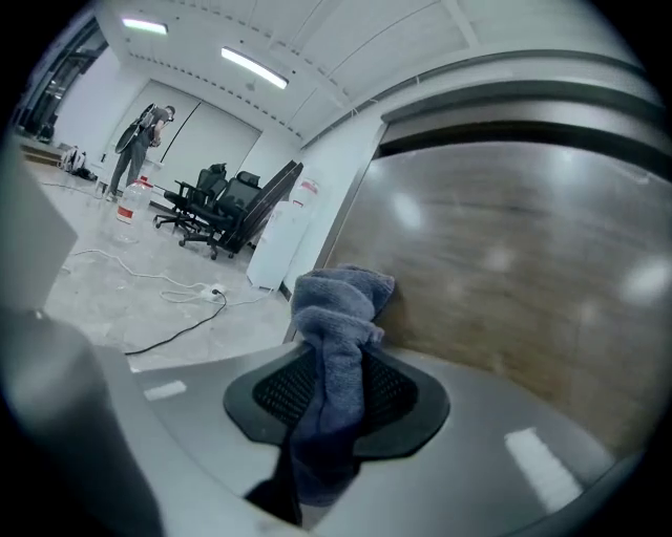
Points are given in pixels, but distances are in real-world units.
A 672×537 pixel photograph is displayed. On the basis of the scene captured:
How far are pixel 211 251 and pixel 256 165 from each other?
7.179ft

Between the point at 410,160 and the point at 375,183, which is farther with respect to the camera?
the point at 375,183

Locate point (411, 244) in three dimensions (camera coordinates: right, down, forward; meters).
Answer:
(0.047, -0.015, 0.101)

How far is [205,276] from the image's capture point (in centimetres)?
95.9

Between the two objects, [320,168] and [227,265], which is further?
[320,168]

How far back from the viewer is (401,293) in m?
0.10

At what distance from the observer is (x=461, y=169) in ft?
0.28

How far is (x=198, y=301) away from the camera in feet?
2.22

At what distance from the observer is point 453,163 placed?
91 mm

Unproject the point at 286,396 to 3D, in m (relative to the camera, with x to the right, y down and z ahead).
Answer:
(-0.028, 0.067, 0.065)

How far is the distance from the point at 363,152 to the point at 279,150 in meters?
2.59

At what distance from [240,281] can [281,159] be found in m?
2.92

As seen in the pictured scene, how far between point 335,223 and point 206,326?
31.27 inches

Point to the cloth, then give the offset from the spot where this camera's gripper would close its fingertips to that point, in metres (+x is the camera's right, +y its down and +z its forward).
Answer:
(333, 356), offset (0.002, -0.001, -0.023)

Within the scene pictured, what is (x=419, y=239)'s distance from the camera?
0.10 m

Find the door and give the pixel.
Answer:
(504, 273)

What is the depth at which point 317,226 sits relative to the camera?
1368mm

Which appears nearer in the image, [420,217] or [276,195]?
[420,217]

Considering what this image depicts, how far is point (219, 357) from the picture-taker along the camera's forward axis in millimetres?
470
